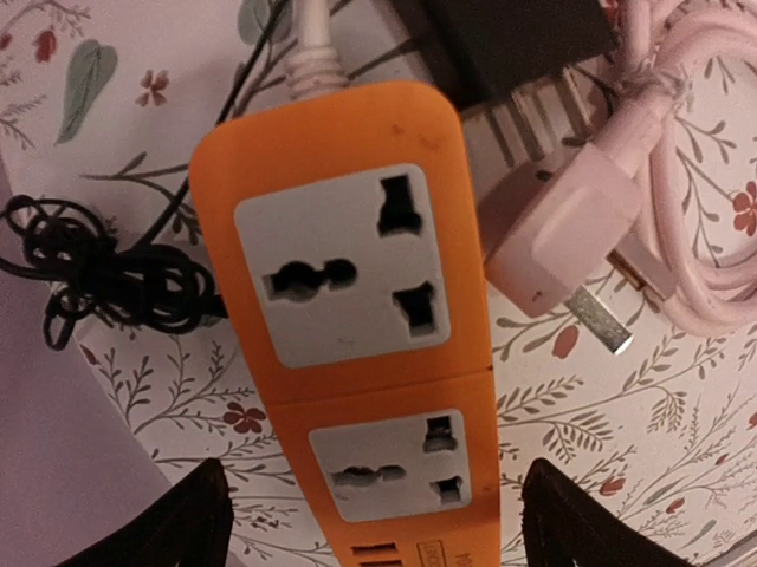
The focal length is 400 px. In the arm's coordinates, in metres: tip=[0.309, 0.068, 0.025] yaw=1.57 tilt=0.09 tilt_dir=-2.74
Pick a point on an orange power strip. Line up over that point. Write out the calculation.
Orange power strip: pixel (355, 343)
Where the gripper would land: (376, 485)
Gap right in the image ≈ -0.004 m
Gap up in the image ≈ 0.044 m
Image right, in the arm's axes = (cos(yaw), sin(yaw)) = (cos(1.57), sin(1.57)) = (0.001, 1.000)
Image up, in the arm's axes = (-sin(yaw), cos(yaw)) = (-1.000, 0.001)
Move = gap right * image right + gap up * image up = -0.004 * (0.001, 1.000) + 0.044 * (-1.000, 0.001) = (-0.044, -0.004) m
Goal = tip + move = (0.309, 0.068) + (-0.044, -0.004) = (0.265, 0.064) m
Length of the move = sqrt((-0.044)^2 + (-0.004)^2) = 0.044 m
Lined up before the move (within 0.02 m)? 0.044 >= 0.02, so no
